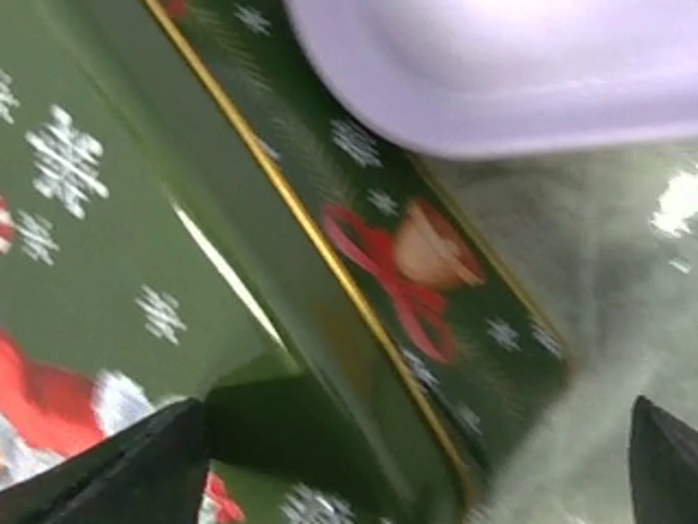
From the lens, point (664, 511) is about 0.118 m away.
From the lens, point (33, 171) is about 0.159 m away.
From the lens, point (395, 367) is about 0.145 m away.
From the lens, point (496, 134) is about 0.165 m away.
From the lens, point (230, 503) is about 0.155 m away.
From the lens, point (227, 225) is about 0.142 m away.
